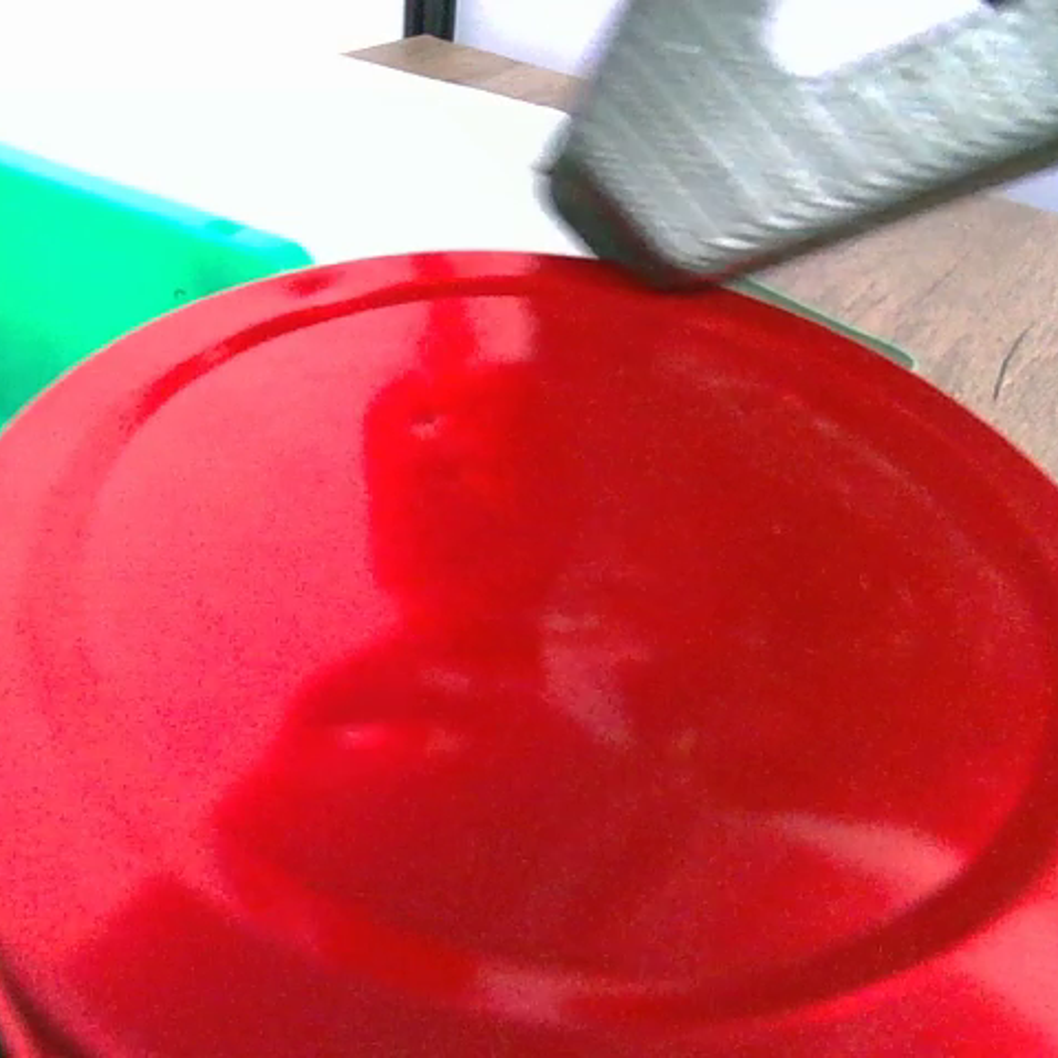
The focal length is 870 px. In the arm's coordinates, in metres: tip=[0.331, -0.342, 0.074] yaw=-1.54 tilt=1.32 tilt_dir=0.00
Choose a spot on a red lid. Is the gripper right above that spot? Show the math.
Red lid: at (289, 616)
Spot straight below the gripper: (492, 851)
Gap right in the image ≈ -0.016 m
Gap up in the image ≈ -0.022 m (measured in the arm's xy plane; from this camera angle, the point appears above the landing spot)
Image right, in the arm's axes = (cos(yaw), sin(yaw)) = (cos(-1.54), sin(-1.54)) = (0.031, -1.000)
Image up, in the arm's axes = (-sin(yaw), cos(yaw)) = (1.000, 0.031)
Move = gap right · image right + gap up · image up = -0.016 · (0.031, -1.000) + (-0.022) · (1.000, 0.031) = (-0.022, 0.015) m
Target = tip + move = (0.331, -0.342) + (-0.022, 0.015) = (0.309, -0.327) m
Length of the move = √((-0.022)² + 0.015²) = 0.027 m
Lined up (within 0.02 m)? 0.027 ≥ 0.02, so no
